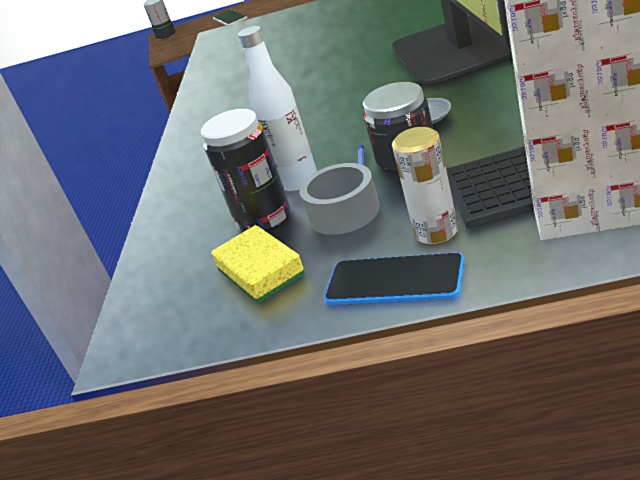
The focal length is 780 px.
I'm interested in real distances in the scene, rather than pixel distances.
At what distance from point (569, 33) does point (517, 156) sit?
281mm

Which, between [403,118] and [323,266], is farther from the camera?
[403,118]

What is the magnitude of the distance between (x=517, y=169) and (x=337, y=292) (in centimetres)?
28.5

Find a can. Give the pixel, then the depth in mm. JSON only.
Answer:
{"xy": [425, 185], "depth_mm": 876}

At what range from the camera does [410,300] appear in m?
0.85

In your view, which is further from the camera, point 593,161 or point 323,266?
point 323,266

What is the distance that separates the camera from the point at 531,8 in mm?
728

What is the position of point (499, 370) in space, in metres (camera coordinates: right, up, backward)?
(0.102, -0.074, -0.446)

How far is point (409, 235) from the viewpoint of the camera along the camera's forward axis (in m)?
0.96

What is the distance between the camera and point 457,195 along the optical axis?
0.97 meters

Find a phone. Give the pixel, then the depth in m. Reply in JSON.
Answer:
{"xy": [396, 279], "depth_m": 0.879}

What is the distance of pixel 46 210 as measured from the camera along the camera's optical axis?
2.12 metres

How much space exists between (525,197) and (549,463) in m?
0.49

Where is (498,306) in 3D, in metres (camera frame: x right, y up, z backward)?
(0.186, -0.069, -0.815)

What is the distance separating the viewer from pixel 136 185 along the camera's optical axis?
11.339ft

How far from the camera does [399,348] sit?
44.7cm

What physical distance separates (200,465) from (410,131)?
50.6 centimetres

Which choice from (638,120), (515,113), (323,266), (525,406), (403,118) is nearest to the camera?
(525,406)

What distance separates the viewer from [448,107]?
117.1cm
